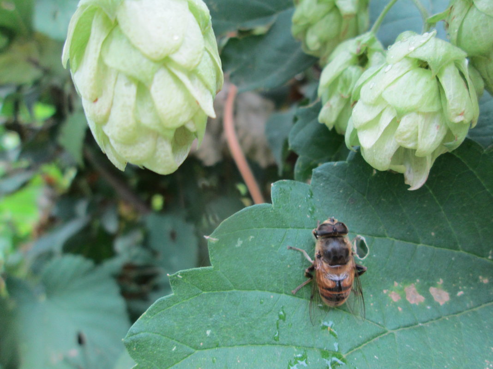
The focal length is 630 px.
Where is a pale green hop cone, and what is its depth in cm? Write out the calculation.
Pixel: (413, 107)
Opposite edges: (381, 168), (446, 42)
Apparent size = sqrt((446 - 381)^2 + (168 - 42)^2) = 142 px
True size: about 2.2 cm
Distance = focal length * true size / apparent size = 630 * 2.2 / 142 = 9.8 cm
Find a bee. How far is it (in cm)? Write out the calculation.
Pixel: (333, 267)
Opposite edges: (326, 221), (340, 304)
Apparent size = sqrt((340 - 326)^2 + (304 - 221)^2) = 84 px
True size: about 1.5 cm
Distance = focal length * true size / apparent size = 630 * 1.5 / 84 = 11.2 cm
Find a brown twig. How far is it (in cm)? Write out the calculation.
Pixel: (237, 149)
Opposite edges: (230, 85), (254, 202)
Apparent size = sqrt((254 - 230)^2 + (202 - 85)^2) = 119 px
True size: about 3.1 cm
Distance = focal length * true size / apparent size = 630 * 3.1 / 119 = 16.4 cm
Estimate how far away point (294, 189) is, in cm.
10.8
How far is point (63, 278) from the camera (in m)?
0.182
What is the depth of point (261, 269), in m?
0.104
